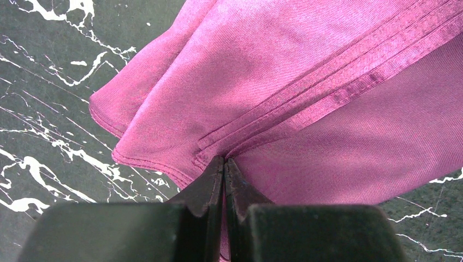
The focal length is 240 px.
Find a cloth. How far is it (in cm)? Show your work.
Location: (307, 88)
Edges: (90, 102), (458, 102)
Apparent span = 458 - 90 = 368 px
Real span ~ 20.1 cm
Depth = focal length * real span / apparent span = 240 * 20.1 / 368 = 13.1 cm
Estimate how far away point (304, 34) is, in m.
0.12
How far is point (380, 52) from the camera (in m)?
0.12
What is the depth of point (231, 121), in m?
0.14
